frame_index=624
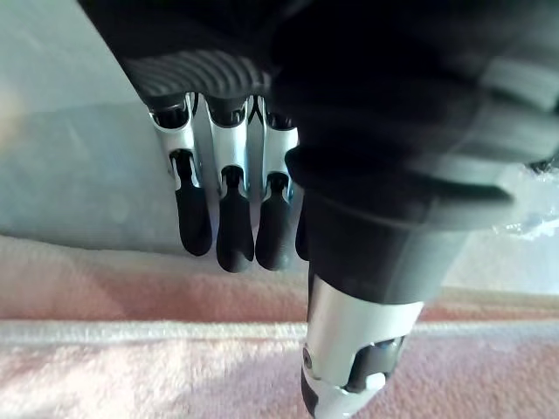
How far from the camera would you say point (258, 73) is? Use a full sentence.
Seen from the camera, point (258, 73) lies at a depth of 2.7 inches.

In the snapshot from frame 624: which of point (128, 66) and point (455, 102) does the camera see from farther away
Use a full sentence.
Checking point (128, 66) against point (455, 102), the farther from the camera turns out to be point (128, 66).

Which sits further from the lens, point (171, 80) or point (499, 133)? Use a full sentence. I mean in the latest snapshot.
Between point (499, 133) and point (171, 80), the object deeper in the scene is point (171, 80).

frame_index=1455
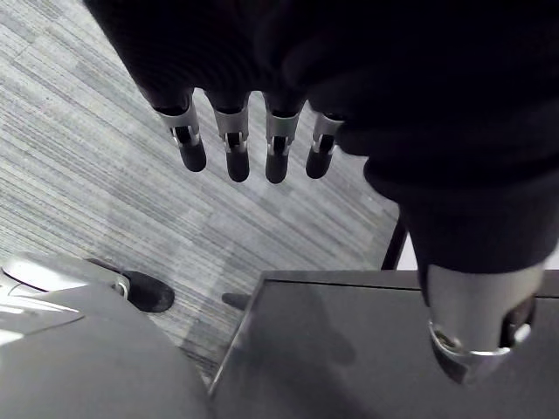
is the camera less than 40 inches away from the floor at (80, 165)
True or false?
True

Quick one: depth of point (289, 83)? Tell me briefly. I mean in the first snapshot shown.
The picture puts point (289, 83) at a depth of 2.3 inches.

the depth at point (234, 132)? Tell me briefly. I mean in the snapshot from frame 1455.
In camera coordinates, point (234, 132) has a depth of 5.7 inches.

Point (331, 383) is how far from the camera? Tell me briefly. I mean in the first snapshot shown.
Along the camera's viewing axis, point (331, 383) is 3.5 inches out.

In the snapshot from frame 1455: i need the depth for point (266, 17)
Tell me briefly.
The range from the camera to point (266, 17) is 1.7 inches.

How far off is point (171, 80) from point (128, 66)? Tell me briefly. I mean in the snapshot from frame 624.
The straight-line distance between point (128, 66) and point (171, 80) is 0.5 inches.

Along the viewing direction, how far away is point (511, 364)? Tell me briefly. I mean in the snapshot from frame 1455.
Point (511, 364) appears at a camera distance of 4.5 inches.

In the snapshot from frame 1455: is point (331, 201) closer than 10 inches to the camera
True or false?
False

